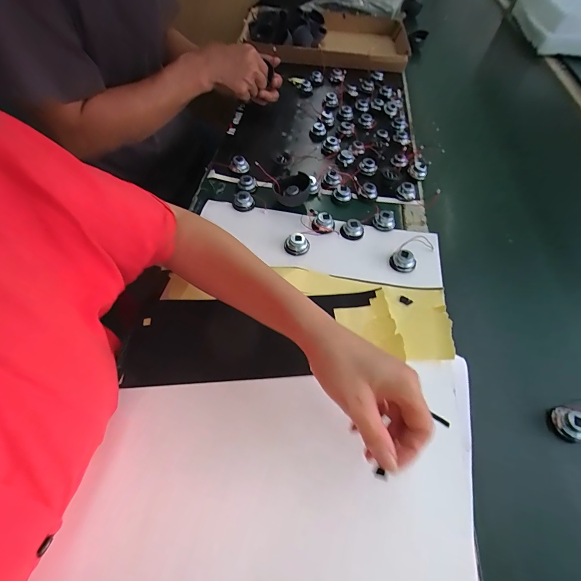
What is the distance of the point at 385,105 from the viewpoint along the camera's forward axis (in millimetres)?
725

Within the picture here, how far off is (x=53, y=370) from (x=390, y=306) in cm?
36.2

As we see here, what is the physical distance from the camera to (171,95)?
527 mm

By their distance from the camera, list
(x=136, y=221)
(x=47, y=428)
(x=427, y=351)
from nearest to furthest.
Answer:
(x=47, y=428) < (x=136, y=221) < (x=427, y=351)

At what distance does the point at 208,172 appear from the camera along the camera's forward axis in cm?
55.9

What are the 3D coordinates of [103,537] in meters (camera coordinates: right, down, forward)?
(-0.178, 0.235, 0.303)

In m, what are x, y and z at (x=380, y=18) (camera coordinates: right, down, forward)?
(0.314, -0.951, 1.112)

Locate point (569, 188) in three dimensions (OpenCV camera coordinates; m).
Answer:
(0.607, -0.222, 0.692)

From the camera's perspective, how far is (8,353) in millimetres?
193

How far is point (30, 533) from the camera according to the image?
0.210 meters

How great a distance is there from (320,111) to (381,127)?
0.475 ft

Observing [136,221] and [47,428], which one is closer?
[47,428]

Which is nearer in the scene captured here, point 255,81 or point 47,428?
point 47,428

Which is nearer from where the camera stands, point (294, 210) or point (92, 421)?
point (92, 421)

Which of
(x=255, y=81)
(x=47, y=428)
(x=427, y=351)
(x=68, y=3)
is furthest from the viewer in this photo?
(x=255, y=81)

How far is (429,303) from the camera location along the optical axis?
1.378 ft

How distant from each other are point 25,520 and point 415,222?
561mm

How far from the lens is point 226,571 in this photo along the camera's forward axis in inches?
12.24

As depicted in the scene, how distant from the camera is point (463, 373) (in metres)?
0.370

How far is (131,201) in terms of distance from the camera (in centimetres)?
30.7

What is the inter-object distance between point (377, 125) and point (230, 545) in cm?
73.7

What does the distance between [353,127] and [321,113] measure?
86 millimetres

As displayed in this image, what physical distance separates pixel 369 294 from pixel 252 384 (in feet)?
0.632
